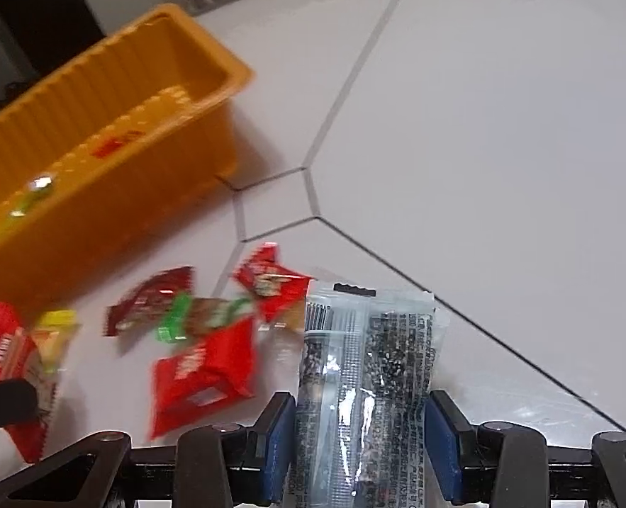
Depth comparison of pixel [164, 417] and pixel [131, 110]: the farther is pixel [131, 110].
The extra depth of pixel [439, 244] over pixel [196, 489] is 18.5 cm.
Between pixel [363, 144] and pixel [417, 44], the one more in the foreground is pixel [363, 144].
